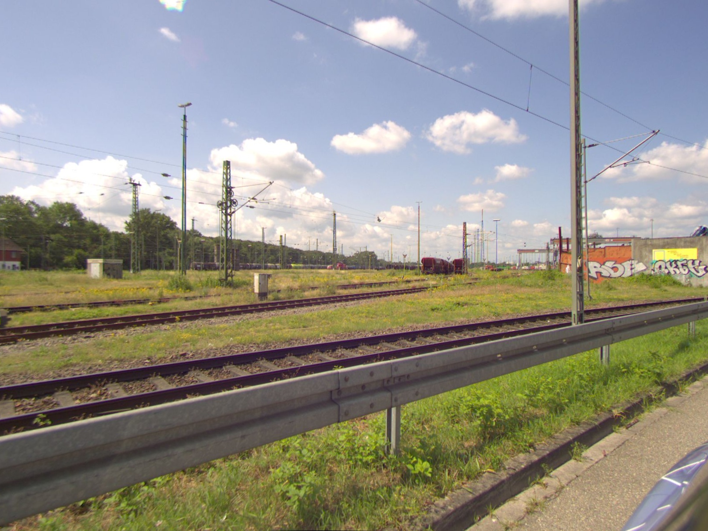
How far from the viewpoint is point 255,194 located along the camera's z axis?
29724 mm

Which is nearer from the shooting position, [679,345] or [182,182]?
[679,345]

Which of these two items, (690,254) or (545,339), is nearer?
(545,339)

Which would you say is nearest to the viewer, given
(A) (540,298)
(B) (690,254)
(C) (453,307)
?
(C) (453,307)

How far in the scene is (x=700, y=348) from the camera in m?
7.15

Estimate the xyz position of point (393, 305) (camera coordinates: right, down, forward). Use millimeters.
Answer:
(1488, 1469, 16898)

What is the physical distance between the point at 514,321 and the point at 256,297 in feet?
43.5

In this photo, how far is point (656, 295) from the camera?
81.9 feet

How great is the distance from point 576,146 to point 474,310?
6922mm

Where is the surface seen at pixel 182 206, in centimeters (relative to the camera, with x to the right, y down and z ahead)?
(-1173, -385, 2910)

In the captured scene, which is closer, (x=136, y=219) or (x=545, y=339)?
(x=545, y=339)

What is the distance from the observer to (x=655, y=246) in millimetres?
38940

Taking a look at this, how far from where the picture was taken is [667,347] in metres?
7.22

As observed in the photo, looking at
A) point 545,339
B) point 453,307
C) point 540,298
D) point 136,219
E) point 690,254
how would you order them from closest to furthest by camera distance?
point 545,339 → point 453,307 → point 540,298 → point 690,254 → point 136,219

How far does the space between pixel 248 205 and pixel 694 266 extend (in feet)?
116

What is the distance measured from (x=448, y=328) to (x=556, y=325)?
2.96 m

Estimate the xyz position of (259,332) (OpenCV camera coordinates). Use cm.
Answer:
(-235, 160, 1075)

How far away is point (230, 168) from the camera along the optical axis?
31.2m

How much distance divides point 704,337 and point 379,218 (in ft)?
115

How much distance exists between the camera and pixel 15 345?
9339mm

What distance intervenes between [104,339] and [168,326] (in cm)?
249

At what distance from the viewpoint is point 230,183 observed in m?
31.2

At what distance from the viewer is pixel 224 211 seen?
101 ft
